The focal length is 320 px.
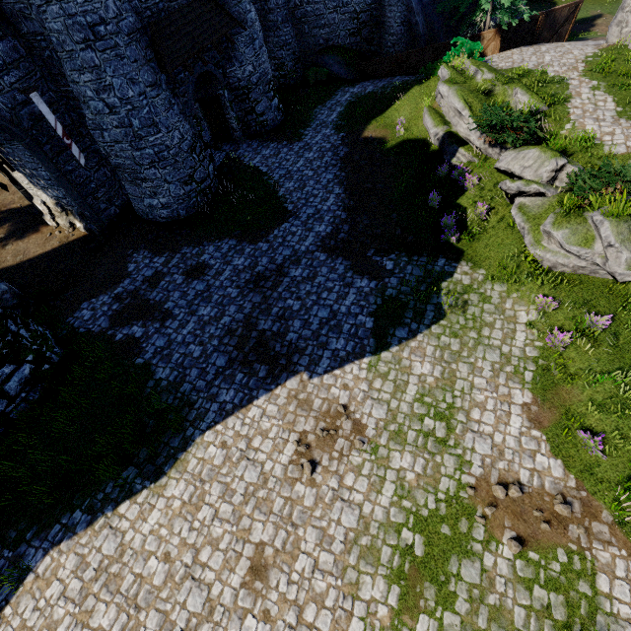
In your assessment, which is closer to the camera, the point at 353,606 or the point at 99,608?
the point at 353,606

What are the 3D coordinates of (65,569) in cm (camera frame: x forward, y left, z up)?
(796, 631, -641)

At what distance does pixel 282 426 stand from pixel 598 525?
7.80 meters

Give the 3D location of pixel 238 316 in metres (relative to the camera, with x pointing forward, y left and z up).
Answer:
(11.84, 2.91, -0.06)

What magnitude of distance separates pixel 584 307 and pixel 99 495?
15.3 m

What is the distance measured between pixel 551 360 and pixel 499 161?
8071 millimetres

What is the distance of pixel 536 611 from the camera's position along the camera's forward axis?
650 cm

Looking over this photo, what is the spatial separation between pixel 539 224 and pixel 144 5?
17070 millimetres

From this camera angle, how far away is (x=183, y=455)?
9203 millimetres

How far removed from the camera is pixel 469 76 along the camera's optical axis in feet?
51.0

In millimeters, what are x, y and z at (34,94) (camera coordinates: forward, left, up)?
(11711, 10448, 8216)

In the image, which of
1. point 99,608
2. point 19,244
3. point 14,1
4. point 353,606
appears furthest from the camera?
point 19,244

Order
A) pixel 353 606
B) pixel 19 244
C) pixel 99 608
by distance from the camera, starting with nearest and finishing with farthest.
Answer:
pixel 353 606, pixel 99 608, pixel 19 244

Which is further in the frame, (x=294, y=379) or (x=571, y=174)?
(x=571, y=174)

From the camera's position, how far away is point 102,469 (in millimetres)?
9359

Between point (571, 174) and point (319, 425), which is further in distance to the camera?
point (571, 174)

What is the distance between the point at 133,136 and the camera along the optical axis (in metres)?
13.0

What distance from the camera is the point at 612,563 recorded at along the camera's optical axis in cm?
677

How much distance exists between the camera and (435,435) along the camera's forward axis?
859cm

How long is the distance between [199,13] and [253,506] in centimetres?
1991

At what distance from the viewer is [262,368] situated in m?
10.4

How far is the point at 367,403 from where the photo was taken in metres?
9.27

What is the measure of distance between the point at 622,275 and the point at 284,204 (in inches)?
511
